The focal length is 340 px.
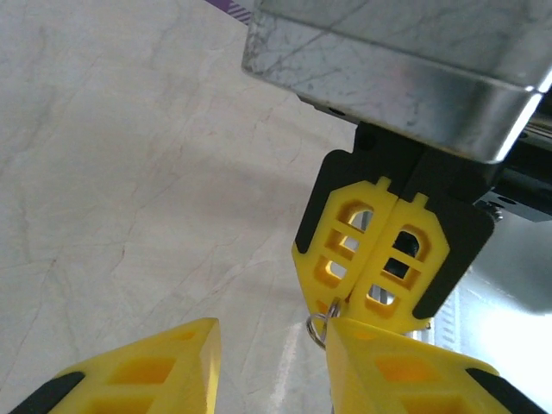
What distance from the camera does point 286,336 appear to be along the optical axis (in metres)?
0.330

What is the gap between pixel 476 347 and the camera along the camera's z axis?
0.421 meters

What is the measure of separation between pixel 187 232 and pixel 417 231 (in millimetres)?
276

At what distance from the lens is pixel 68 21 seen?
418mm

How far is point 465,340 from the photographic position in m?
0.419

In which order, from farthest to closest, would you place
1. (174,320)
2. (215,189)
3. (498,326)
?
(498,326), (215,189), (174,320)

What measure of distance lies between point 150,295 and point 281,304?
128 millimetres

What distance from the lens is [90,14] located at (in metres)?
0.440

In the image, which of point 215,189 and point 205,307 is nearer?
point 205,307

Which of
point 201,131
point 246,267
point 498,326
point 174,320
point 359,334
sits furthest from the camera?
point 498,326

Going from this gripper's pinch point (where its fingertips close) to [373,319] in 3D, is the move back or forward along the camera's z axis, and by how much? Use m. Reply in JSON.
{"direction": "forward", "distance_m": 0.019}

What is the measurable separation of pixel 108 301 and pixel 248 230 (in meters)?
0.154

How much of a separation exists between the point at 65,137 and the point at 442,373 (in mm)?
382

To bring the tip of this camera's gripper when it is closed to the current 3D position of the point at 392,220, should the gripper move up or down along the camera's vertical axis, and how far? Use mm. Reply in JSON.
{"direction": "up", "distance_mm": 31}

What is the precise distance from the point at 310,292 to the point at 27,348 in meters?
0.243

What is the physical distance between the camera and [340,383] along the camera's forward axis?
77 mm

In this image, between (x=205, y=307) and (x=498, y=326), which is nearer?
(x=205, y=307)

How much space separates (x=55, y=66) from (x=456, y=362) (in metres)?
0.460

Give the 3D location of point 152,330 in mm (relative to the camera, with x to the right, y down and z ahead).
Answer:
(-101, 104, 286)

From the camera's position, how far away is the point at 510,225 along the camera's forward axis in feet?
1.911

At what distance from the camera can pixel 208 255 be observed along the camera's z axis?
340 mm

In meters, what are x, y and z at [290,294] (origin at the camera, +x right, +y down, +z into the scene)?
(0.020, 0.090, 0.354)

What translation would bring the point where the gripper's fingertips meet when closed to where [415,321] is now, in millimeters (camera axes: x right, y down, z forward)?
(45, 0, 13)

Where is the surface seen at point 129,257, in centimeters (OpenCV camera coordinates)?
(-12.9, 4.5, 30.9)

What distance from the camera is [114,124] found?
37.1 cm

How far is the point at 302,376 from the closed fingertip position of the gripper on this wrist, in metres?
0.257

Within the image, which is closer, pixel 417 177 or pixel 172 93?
pixel 417 177
